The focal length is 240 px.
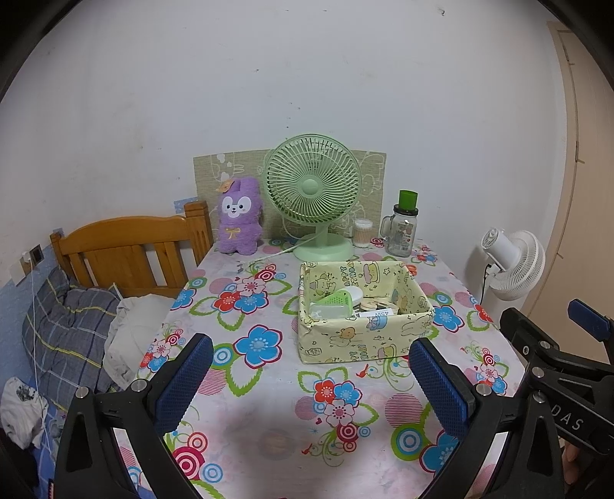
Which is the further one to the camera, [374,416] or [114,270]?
[114,270]

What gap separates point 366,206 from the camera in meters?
0.732

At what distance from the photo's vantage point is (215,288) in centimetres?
52.9

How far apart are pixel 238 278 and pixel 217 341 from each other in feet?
0.687

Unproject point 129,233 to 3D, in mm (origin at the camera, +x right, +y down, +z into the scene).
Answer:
(-666, -128, 683)

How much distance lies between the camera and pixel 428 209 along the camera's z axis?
73.9 cm

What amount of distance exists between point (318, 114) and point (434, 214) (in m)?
0.522

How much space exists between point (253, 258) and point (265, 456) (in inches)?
20.17

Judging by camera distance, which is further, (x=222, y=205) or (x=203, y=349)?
(x=222, y=205)

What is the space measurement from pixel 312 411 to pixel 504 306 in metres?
1.395

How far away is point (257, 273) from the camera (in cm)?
58.2

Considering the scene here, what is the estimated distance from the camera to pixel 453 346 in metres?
0.362

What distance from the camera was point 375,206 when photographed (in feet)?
2.405

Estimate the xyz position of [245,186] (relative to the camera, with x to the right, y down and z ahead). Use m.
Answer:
(-0.186, -0.240, 0.644)

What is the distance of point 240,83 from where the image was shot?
20.16 inches

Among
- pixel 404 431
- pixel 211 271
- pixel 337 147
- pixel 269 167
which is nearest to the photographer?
pixel 404 431

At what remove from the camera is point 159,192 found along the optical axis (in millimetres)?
661

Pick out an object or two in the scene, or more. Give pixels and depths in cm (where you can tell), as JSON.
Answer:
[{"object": "cotton-swab jar", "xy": [363, 231], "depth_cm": 68.7}, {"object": "yellow cartoon-print storage box", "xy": [361, 345], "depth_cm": 32.5}, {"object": "green desk fan", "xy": [314, 196], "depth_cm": 48.9}, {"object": "purple plush", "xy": [239, 215], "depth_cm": 62.8}, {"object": "green cup", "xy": [408, 201], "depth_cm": 58.1}, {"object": "green-and-clear case", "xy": [334, 305]}]
